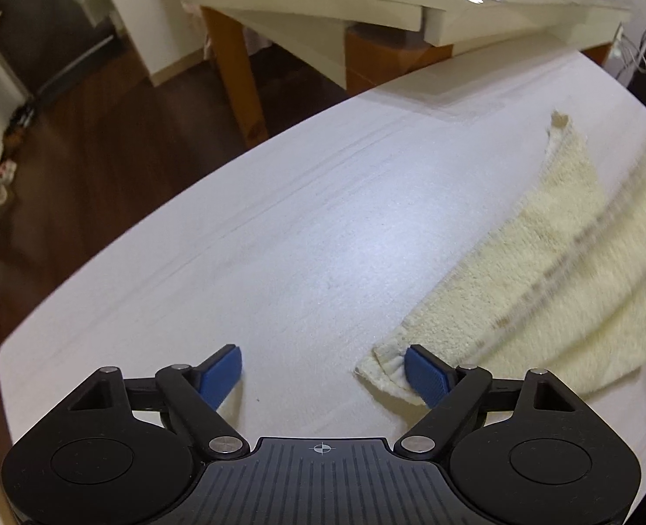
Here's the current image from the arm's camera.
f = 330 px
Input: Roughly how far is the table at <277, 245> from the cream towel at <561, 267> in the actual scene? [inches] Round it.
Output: ~7 inches
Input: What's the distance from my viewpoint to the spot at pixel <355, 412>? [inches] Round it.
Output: 6 inches or so.
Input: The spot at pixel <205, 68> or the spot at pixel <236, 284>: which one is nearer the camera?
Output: Closer: the spot at pixel <236, 284>
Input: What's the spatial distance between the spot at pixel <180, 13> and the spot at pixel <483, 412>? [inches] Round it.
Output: Straight line: 69 inches.
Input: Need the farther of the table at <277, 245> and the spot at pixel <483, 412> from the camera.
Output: That's the table at <277, 245>.
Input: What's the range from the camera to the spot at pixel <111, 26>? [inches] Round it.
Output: Estimated at 64 inches.
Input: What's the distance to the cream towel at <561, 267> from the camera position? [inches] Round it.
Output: Around 6 inches.
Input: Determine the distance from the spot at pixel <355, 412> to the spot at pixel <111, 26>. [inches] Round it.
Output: I get 115 inches.
